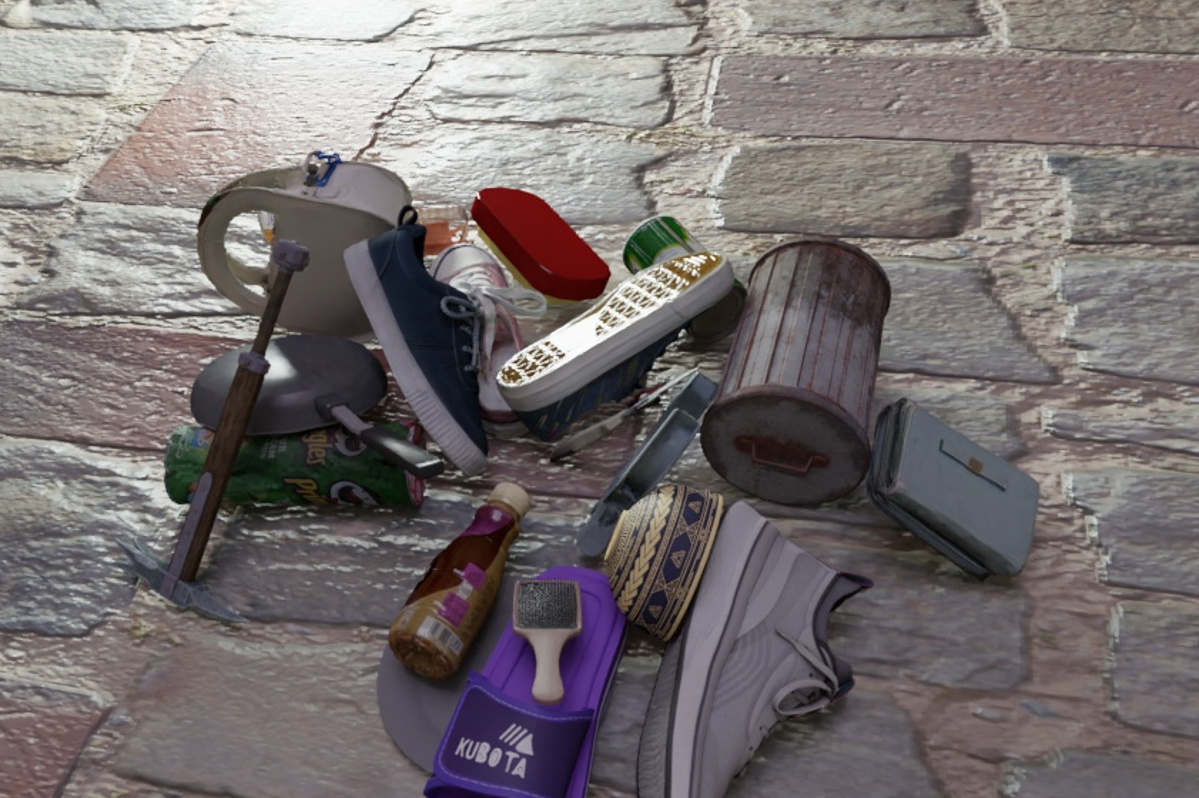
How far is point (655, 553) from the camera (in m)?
0.92
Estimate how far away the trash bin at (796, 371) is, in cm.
107.7
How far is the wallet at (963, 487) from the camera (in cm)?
98.4
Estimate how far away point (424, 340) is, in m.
1.08
